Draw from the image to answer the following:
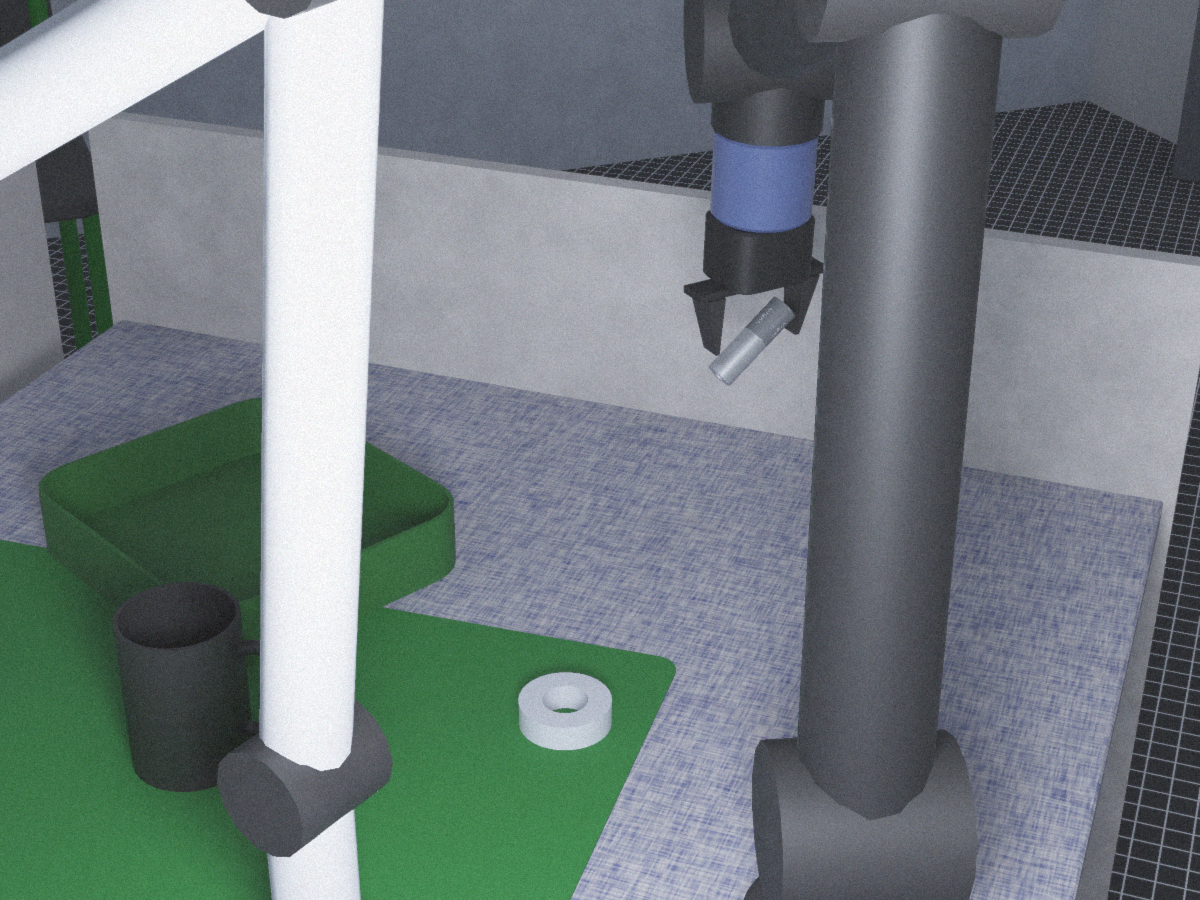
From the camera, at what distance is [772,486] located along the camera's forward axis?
1.61 meters

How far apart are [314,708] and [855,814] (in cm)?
29.6

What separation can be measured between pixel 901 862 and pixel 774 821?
0.07 m

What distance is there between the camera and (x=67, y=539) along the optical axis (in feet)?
4.81

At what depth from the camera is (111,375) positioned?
1.80m

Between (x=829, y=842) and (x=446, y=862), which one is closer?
(x=829, y=842)

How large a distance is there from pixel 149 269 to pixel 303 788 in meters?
1.01

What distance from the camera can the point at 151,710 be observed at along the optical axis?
3.979ft

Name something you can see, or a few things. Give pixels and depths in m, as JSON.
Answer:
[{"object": "battery", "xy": [751, 341], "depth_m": 1.342}, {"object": "mug", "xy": [183, 684], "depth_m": 1.202}]

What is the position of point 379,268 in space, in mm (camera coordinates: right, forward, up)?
(-209, 1771, 172)

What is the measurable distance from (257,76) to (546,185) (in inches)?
86.88

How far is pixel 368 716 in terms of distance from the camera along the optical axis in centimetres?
101.1

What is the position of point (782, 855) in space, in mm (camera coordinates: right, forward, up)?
(98, 1007, -218)

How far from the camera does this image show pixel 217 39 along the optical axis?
779mm

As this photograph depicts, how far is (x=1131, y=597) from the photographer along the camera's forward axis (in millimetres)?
1460

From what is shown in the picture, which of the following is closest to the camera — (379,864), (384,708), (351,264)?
(351,264)

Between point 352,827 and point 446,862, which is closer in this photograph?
point 352,827

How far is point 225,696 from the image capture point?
1.22m
